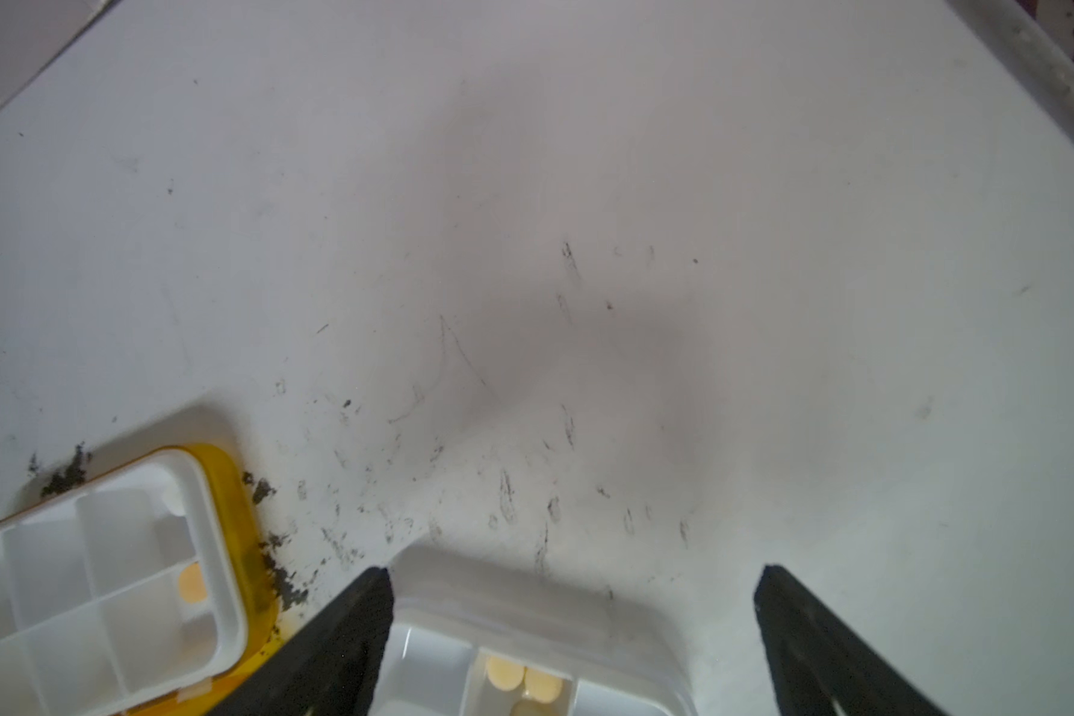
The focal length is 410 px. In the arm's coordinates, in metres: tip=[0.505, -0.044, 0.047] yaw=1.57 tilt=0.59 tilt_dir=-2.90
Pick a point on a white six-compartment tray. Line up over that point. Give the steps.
White six-compartment tray: at (106, 641)
Spot straight below the gripper: (592, 544)
Error right in the image ~ -0.145 m
Error up in the image ~ -0.028 m
Image right, in the arm's axes = (cos(yaw), sin(yaw)) = (cos(1.57), sin(1.57)) = (0.001, 1.000)
Image up, in the arm's axes = (-sin(yaw), cos(yaw)) = (-1.000, 0.001)
Move = error right * image right + error up * image up = -0.145 * (0.001, 1.000) + (-0.028) * (-1.000, 0.001) = (0.028, -0.145) m
Target = tip + move = (0.505, -0.044) + (0.028, -0.145) = (0.533, -0.189) m
Length of the move = sqrt(0.028**2 + (-0.145)**2) = 0.148 m
Lined up to begin with (within 0.02 m)? 0.148 >= 0.02, so no
